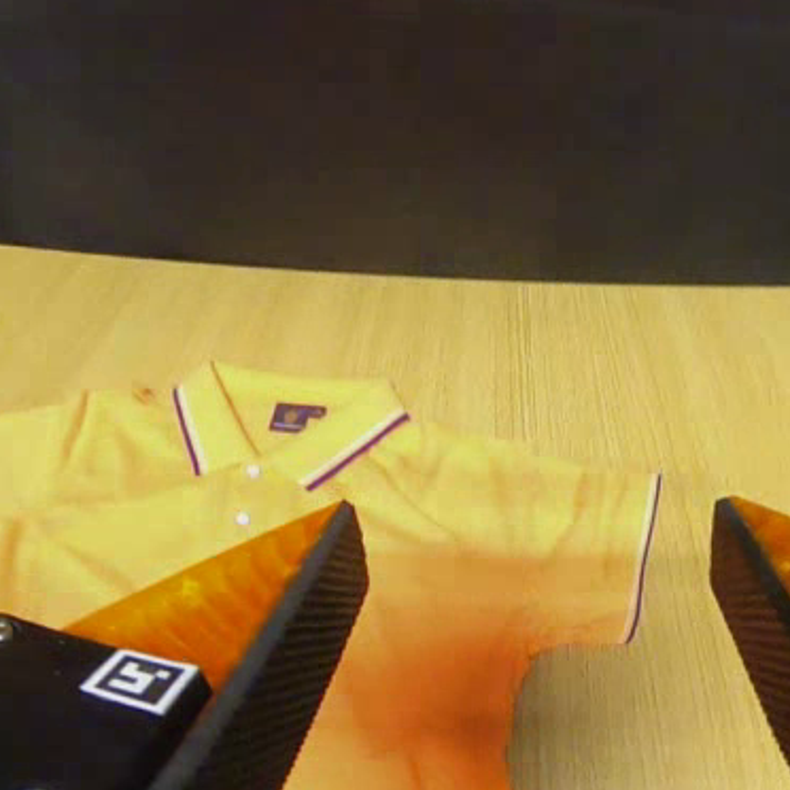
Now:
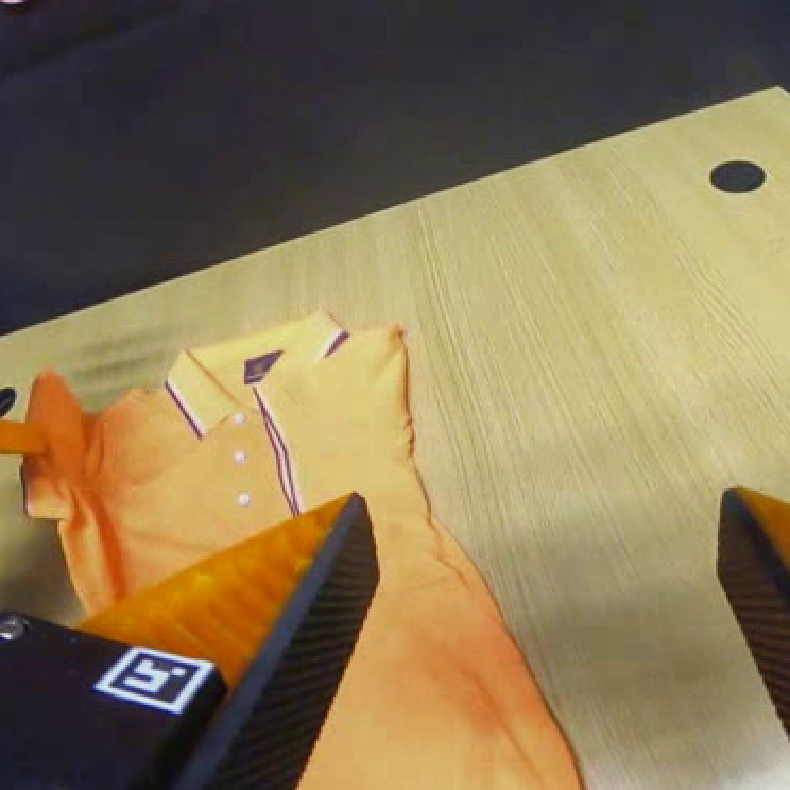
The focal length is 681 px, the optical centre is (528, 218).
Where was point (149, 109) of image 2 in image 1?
[278, 82]
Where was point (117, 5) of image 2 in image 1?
out of view
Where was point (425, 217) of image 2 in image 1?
[523, 304]
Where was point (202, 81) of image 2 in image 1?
[353, 75]
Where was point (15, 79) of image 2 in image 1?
out of view
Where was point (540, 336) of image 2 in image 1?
[618, 493]
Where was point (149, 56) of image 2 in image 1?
[307, 24]
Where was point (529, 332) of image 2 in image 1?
[607, 484]
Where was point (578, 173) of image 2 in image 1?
[701, 310]
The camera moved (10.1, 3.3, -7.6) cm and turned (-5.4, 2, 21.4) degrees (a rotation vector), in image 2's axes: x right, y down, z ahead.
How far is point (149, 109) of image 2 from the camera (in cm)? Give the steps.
Same point in image 1: (278, 82)
Lens distortion: too large to triangulate
Depth by eye ≈ 56.4 cm
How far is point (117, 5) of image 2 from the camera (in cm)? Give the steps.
Same point in image 1: out of view, so can't triangulate
Depth by eye ≈ 48.4 cm
